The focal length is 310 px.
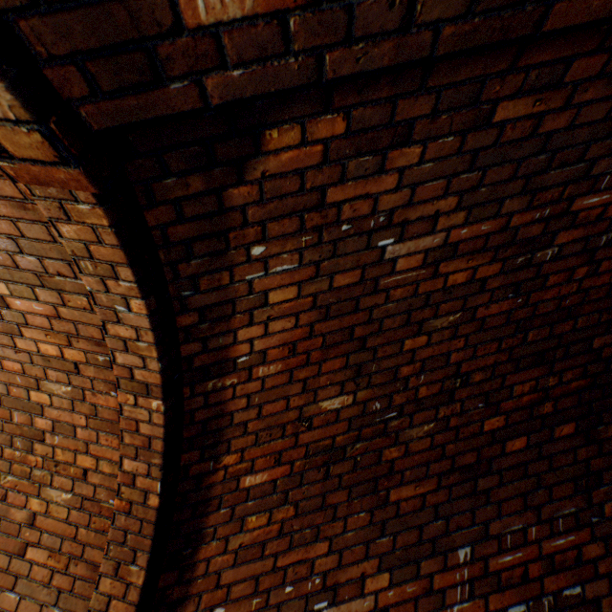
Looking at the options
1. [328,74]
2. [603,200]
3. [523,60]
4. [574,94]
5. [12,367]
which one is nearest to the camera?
[328,74]

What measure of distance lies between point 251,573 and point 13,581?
59.2 inches

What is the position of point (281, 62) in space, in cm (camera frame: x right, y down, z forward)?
(-7, -68, 86)

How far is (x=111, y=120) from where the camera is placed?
2.88 feet

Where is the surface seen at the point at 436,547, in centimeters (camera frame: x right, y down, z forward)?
(80, 149, 189)

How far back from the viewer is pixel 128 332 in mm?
1432

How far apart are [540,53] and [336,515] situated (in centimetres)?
248

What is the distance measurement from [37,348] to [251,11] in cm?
196

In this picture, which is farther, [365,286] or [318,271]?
[365,286]

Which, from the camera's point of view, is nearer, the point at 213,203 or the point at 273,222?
the point at 213,203

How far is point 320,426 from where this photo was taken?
194cm

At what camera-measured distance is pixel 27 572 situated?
1922mm

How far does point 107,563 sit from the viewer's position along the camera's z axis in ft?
5.65

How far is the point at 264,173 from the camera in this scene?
1209 mm

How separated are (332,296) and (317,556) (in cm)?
161

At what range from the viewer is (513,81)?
1.17 metres

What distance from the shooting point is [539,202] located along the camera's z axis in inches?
62.7

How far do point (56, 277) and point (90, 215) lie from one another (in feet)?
1.86

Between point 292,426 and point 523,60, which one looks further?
point 292,426

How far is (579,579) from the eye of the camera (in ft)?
5.94

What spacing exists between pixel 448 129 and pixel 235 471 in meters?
2.15

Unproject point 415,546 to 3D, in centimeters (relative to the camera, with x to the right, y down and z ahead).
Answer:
(68, 149, 189)

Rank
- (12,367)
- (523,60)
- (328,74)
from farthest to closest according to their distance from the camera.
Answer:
(12,367), (523,60), (328,74)
